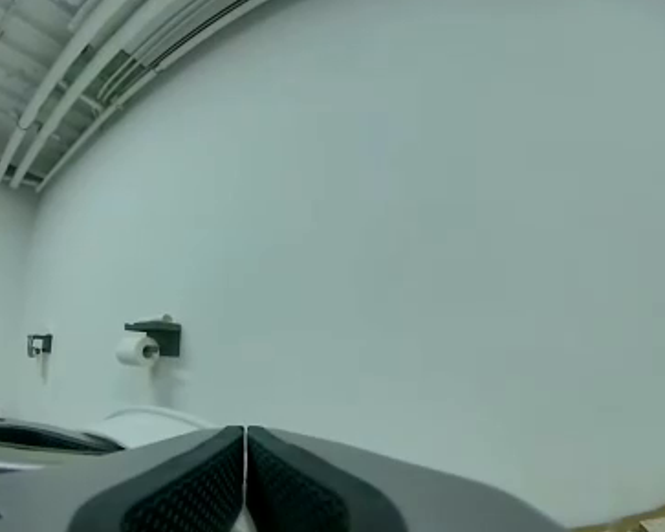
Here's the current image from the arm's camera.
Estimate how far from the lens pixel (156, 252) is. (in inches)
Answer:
32.1in
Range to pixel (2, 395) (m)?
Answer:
1.001m
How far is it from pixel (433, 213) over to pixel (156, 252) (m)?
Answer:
0.837m
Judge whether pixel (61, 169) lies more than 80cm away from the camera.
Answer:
Yes
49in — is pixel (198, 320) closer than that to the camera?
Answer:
Yes
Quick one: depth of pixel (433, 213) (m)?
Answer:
0.587m
